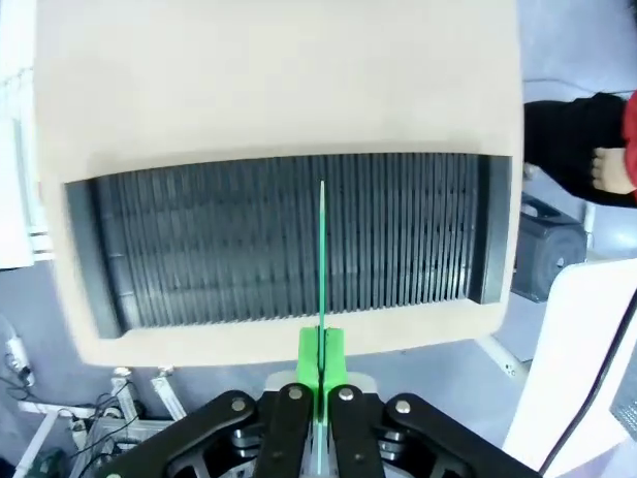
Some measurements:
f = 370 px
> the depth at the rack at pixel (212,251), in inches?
Depth: 14.8 inches.
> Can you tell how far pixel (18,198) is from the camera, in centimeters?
About 45.3 centimeters from the camera.
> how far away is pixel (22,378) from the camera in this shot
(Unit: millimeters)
The camera is 1297 millimeters from pixel (22,378).
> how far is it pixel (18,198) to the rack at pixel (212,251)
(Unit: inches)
I get 15.3 inches.
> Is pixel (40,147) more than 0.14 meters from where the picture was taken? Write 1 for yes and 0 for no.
1
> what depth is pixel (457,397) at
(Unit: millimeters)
1672 millimeters from the camera.
